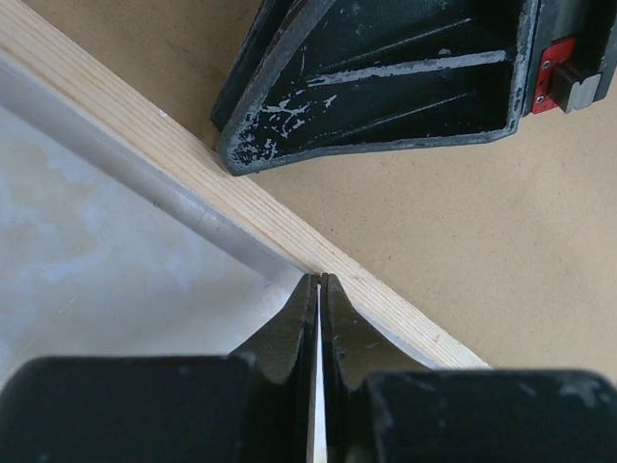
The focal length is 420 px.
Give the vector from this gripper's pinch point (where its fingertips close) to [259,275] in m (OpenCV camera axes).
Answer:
(-0.022, -0.003, 0.011)

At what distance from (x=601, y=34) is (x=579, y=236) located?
0.632 feet

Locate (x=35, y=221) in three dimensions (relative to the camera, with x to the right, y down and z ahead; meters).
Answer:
(-0.081, -0.003, 0.125)

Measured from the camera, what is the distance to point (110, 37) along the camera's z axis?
11.9 centimetres

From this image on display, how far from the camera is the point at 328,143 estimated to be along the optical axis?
4.66 inches

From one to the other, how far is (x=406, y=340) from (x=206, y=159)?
11.4 cm

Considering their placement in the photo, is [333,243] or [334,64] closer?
[334,64]

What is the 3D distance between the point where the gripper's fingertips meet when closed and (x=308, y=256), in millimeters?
11

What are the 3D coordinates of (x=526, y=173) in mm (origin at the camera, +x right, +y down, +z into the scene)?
(114, -30, 213)

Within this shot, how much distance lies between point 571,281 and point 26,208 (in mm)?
274

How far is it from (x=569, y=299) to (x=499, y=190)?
0.099 meters

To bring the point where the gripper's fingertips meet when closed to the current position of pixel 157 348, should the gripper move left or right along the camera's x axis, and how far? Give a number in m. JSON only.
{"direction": "left", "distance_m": 0.056}

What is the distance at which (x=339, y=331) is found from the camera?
91mm

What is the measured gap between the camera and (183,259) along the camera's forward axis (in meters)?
0.146

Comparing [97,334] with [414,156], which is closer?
[97,334]

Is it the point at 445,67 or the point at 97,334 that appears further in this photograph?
the point at 97,334

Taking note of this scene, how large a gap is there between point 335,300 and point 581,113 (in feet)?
0.678

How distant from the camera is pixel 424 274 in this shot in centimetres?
19.3

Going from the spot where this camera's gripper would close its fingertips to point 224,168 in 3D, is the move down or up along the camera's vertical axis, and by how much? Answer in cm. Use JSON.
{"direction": "up", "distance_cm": 3.9}

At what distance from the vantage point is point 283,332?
0.299 feet

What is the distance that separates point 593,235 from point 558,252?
0.116 ft

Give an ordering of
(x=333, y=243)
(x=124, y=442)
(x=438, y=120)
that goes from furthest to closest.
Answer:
(x=333, y=243) > (x=438, y=120) > (x=124, y=442)

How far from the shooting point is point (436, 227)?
0.191m

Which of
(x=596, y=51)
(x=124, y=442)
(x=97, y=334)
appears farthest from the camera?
(x=97, y=334)

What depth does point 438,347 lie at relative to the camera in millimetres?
190

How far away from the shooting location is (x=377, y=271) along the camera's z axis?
7.10 inches

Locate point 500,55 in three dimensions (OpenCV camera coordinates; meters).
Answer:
(0.043, -0.039, 0.091)
